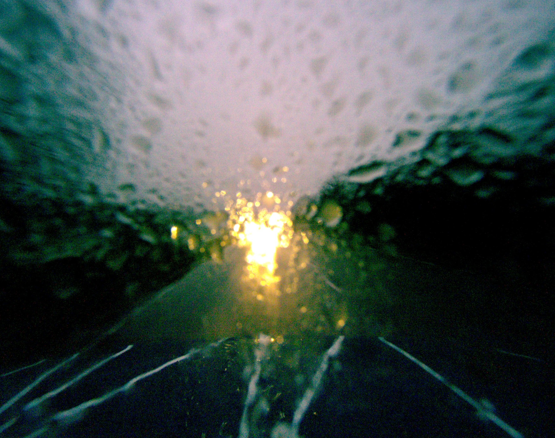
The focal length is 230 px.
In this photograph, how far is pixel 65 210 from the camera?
11294 millimetres

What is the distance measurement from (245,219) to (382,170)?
3593 cm

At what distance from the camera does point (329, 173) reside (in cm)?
3740

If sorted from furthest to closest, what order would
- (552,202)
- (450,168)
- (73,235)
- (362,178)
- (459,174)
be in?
(362,178) → (450,168) → (459,174) → (73,235) → (552,202)

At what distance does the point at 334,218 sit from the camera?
34.1 meters

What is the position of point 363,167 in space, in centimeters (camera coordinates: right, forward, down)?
(940, 2541, -558)

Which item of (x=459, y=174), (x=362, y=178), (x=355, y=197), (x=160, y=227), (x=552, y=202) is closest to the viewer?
(x=552, y=202)

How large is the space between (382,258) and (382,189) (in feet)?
49.8

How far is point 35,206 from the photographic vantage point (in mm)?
10395

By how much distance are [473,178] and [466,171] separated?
2.07 m

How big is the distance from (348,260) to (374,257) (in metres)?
1.41

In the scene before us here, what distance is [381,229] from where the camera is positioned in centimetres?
1920

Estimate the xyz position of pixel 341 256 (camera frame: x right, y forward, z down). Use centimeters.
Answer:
(284, 1032, 169)

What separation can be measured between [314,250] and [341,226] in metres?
18.3

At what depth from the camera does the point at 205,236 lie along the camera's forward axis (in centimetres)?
6772

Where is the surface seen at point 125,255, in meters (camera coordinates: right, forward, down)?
(-11.19, 15.95, 2.73)

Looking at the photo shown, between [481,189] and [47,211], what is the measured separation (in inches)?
834

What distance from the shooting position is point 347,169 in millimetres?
45899

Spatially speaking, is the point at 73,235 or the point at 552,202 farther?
the point at 73,235

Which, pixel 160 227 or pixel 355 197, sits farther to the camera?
pixel 355 197

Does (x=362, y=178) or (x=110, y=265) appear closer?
(x=110, y=265)

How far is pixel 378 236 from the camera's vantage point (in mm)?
18250

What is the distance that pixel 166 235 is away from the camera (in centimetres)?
1654
